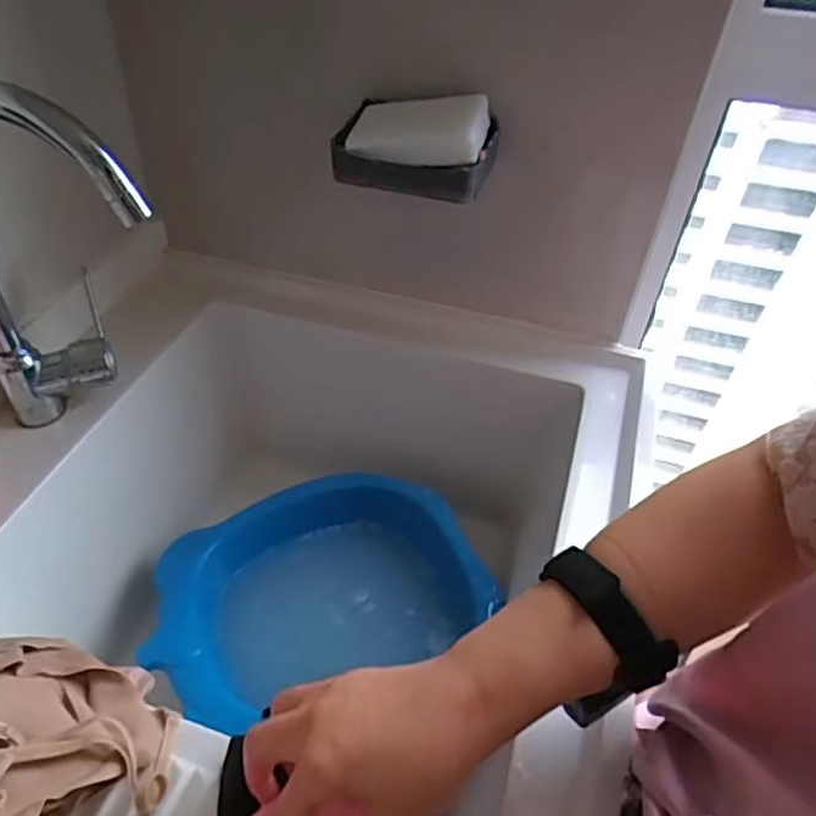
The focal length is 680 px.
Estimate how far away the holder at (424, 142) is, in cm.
59.7
